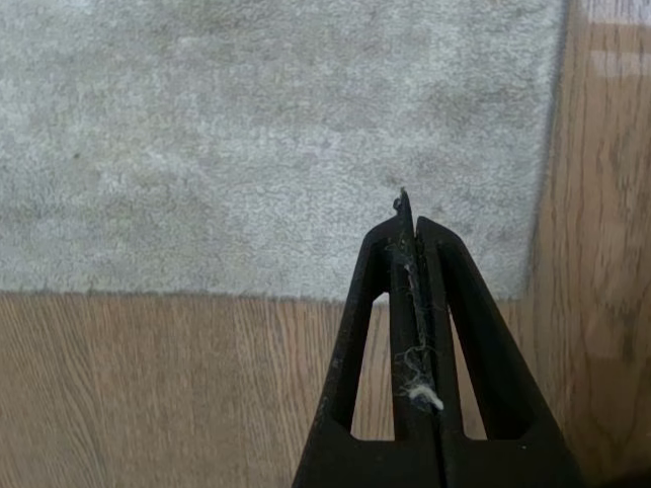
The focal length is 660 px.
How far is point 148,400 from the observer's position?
0.565 metres

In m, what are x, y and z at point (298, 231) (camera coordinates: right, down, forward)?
(-0.020, -0.008, 0.483)

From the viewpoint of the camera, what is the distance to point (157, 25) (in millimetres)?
447

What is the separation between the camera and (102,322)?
1.776 ft

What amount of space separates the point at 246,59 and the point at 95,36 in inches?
4.05

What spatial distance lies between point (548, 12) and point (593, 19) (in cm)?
3.7

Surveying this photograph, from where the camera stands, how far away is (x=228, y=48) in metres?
0.448

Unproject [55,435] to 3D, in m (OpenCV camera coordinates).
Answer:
(-0.245, 0.175, 0.593)

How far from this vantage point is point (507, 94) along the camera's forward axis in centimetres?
43.8

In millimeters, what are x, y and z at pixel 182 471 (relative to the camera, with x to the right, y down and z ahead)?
(-131, 209, 592)

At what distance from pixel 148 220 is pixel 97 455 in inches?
9.66

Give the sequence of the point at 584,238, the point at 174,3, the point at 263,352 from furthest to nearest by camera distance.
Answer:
the point at 263,352 → the point at 584,238 → the point at 174,3

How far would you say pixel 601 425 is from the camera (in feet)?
1.771

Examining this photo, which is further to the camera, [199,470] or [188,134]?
[199,470]

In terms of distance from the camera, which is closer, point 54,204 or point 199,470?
point 54,204

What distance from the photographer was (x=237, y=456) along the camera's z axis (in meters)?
0.580

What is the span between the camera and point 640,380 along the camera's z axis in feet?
1.713

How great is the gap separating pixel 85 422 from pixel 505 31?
0.472 m

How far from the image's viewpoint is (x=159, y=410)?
0.569 meters

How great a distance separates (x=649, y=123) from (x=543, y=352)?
0.636ft

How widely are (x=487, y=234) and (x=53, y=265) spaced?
1.097 ft

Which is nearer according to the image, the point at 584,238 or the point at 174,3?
the point at 174,3

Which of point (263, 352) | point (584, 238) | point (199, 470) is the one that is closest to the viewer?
point (584, 238)
